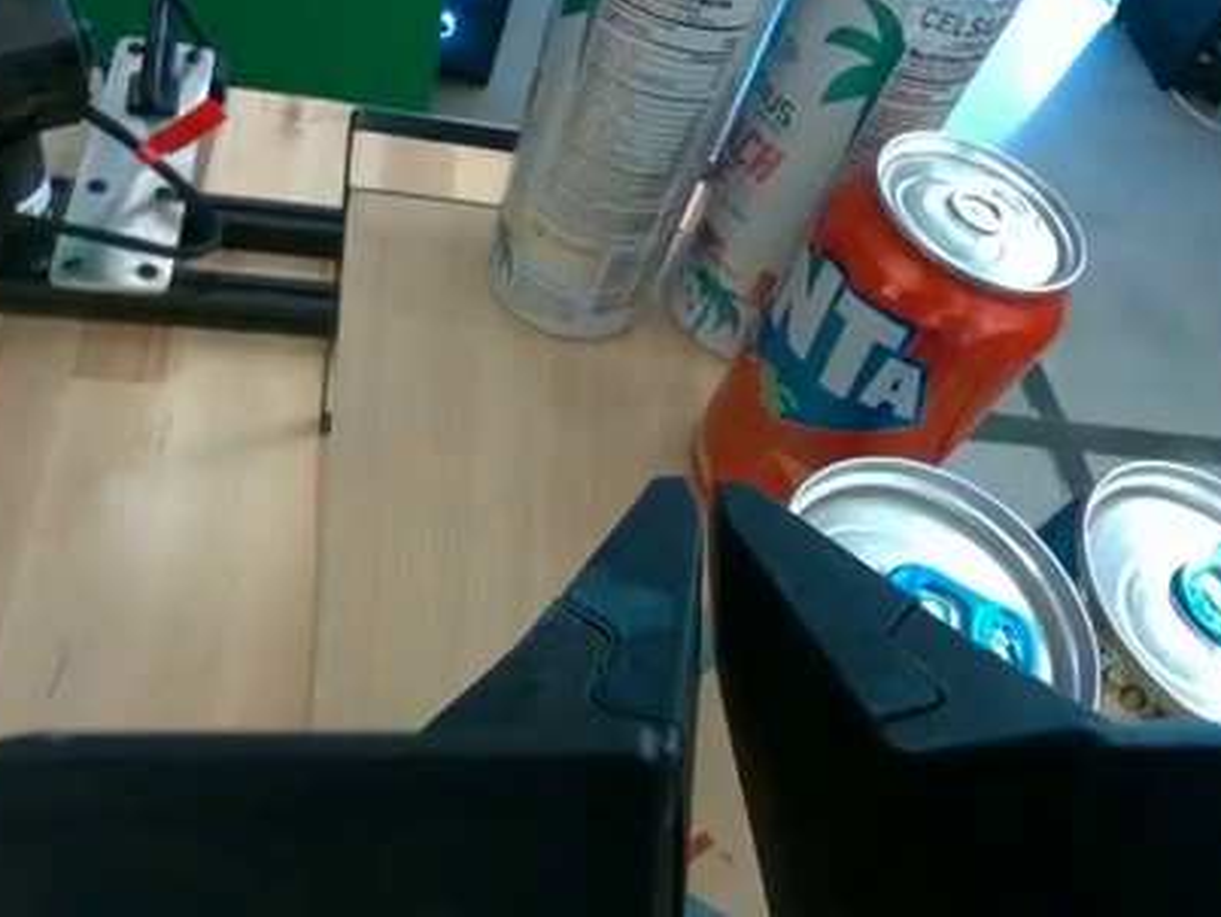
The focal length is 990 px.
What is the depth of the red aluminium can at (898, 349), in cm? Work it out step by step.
Actual size ~ 5.9 cm
Edges: (781, 282), (992, 403)
Apparent size = sqrt((992 - 781)**2 + (403 - 282)**2) = 243 px
Depth = focal length * actual size / apparent size = 990 * 5.9 / 243 = 24.0 cm
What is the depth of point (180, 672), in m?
0.370
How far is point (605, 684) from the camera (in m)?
0.063
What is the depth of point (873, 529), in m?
0.146
